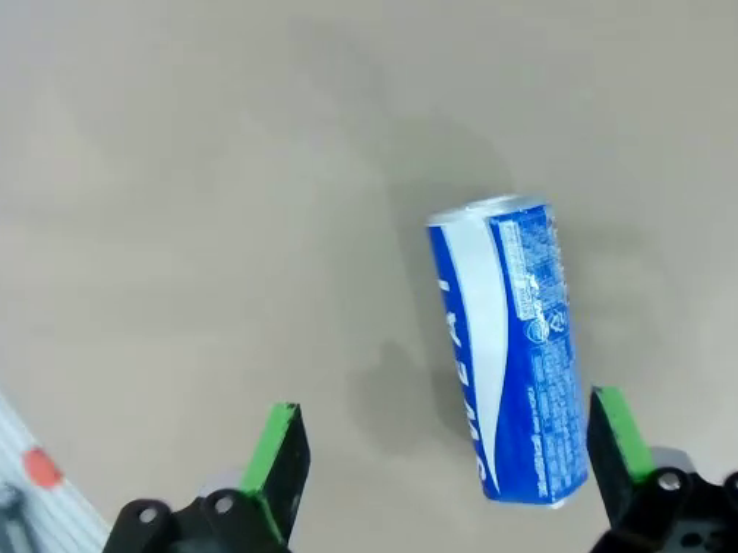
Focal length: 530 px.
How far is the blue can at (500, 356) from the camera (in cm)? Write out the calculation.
Real size ≈ 4.4 cm
Edge pixels: (457, 364), (571, 343)
Size in pixels = √((571 − 457)² + (364 − 343)²) = 116 px
Depth = focal length × real size ÷ size in pixels = 530 × 4.4 ÷ 116 = 20.1 cm
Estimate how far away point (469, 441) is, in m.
0.239
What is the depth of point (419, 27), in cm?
22.4
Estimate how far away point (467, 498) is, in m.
0.242
